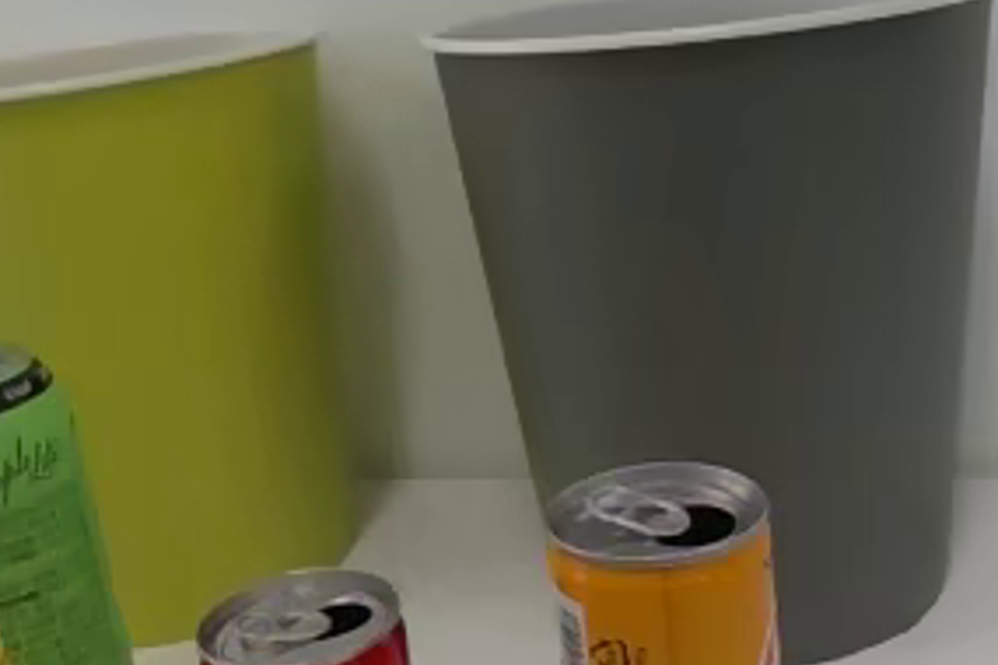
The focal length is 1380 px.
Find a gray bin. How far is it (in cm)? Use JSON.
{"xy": [772, 232], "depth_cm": 43.2}
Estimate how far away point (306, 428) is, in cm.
58.4
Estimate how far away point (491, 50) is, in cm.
43.3
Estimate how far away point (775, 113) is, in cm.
41.5
